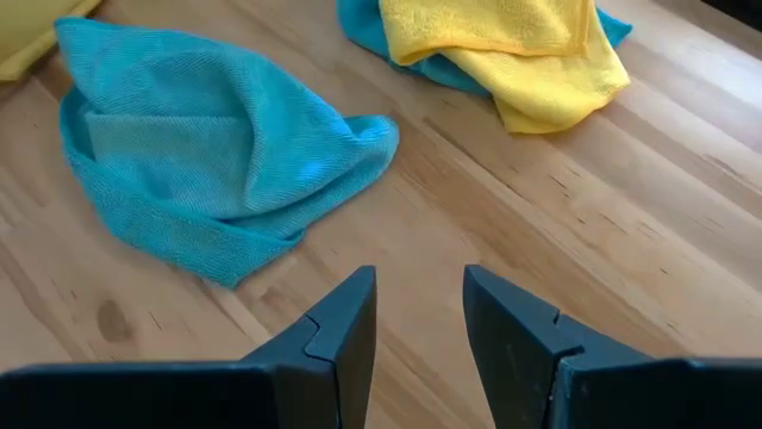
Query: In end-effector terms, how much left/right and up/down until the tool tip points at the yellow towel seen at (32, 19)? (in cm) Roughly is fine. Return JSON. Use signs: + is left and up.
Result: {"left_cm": 29, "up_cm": 9}
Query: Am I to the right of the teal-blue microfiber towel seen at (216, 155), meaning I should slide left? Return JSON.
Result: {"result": true}
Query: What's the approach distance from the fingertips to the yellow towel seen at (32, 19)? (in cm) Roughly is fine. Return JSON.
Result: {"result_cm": 24}
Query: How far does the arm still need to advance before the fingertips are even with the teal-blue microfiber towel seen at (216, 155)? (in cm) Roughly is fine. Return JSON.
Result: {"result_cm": 16}
